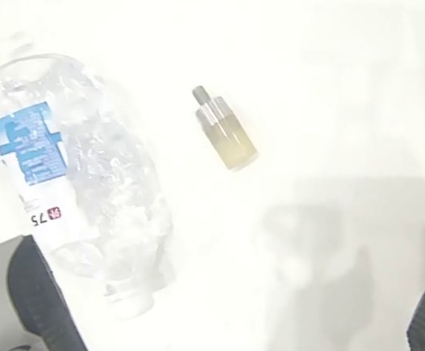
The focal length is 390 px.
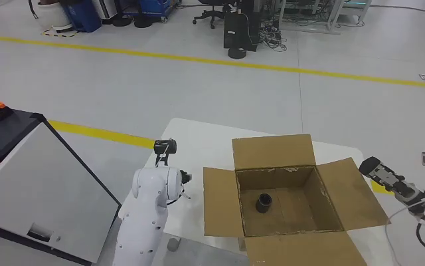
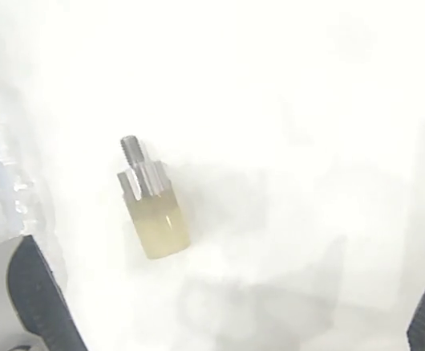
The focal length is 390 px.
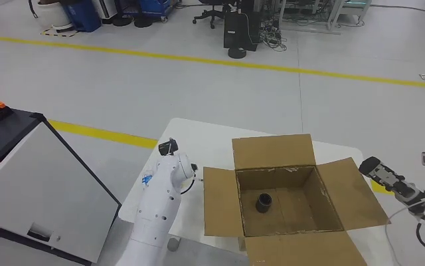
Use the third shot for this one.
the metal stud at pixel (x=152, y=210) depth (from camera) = 7.8 inches.
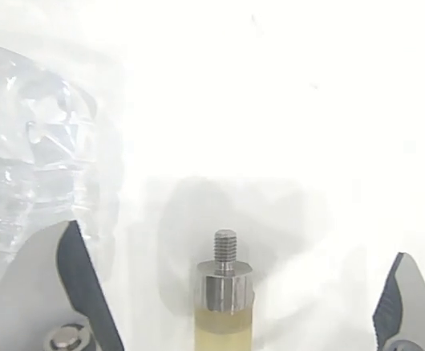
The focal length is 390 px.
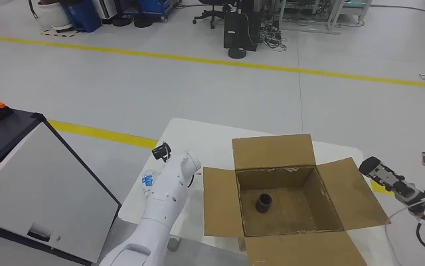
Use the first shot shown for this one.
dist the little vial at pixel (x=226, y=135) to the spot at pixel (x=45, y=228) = 5.3 inches.
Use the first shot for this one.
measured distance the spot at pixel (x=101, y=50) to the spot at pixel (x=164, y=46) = 1.9 inches.
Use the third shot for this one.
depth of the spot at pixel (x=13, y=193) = 7.7 inches.
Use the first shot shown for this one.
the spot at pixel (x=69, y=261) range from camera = 10.0 inches.
